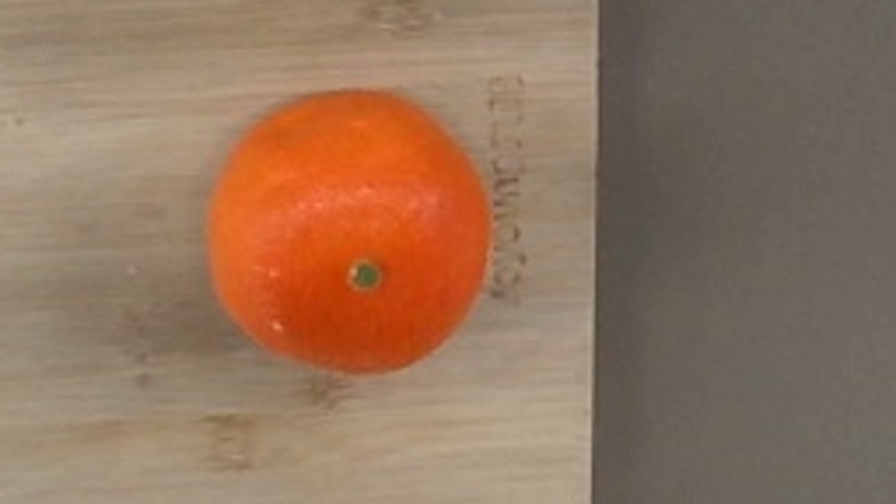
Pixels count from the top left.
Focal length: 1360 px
Q1. How wide does the hand have to open to take the orange near (348, 236) in cm?
A1. About 7.2 cm across.

Q2. Could you estimate how far the orange near (348, 236) is from the camera in cm?
A2. Roughly 33.3 cm.

